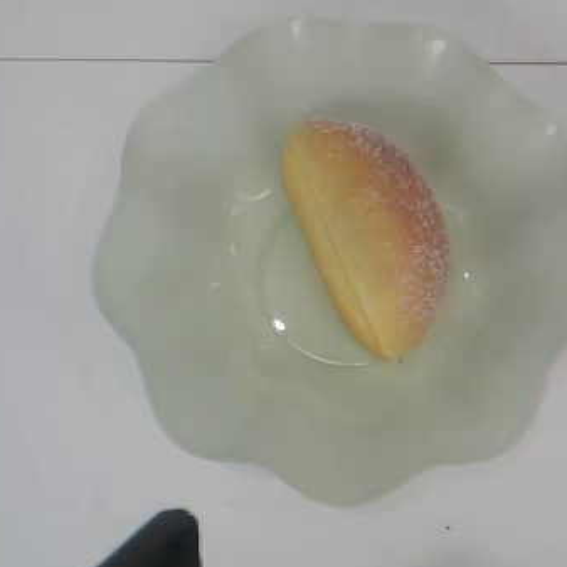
Q: To drag the plate at pixel [180, 377] toward the centre of the photo, which way should it be pulled, right or left?
A: right
Q: For a product photo, which of the bread at pixel [365, 234] or the plate at pixel [180, 377] would fit in the smaller light tent?
A: the bread
Q: If a gripper carried one of them right in front of its camera, which would leave more of the scene visible, the plate at pixel [180, 377] or the bread at pixel [365, 234]?
A: the bread
